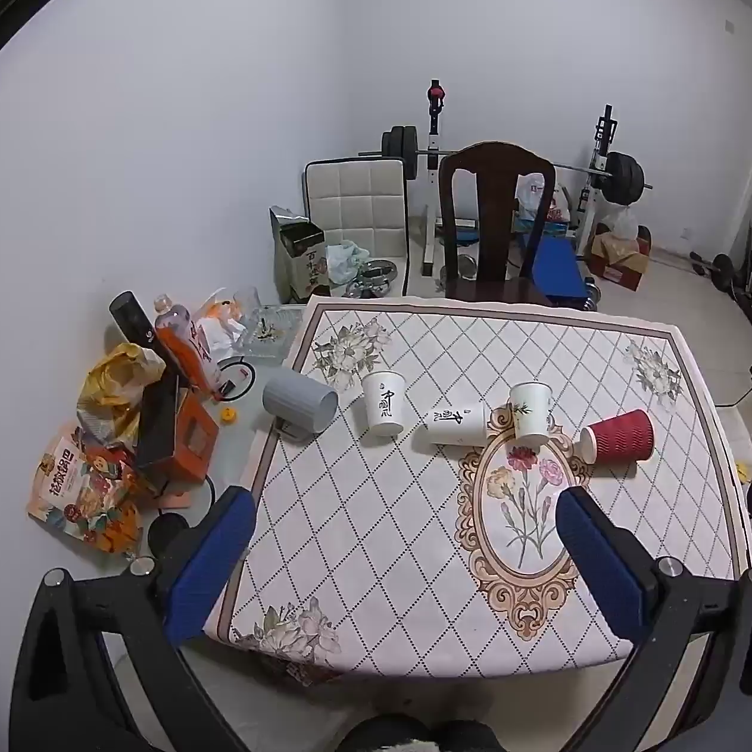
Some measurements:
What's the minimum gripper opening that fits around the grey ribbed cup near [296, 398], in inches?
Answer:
3.0
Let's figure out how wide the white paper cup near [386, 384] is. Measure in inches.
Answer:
2.4
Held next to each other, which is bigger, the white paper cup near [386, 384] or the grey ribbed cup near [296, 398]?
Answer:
grey ribbed cup
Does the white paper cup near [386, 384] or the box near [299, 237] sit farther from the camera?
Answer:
box
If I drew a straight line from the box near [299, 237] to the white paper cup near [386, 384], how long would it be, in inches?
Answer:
30.0
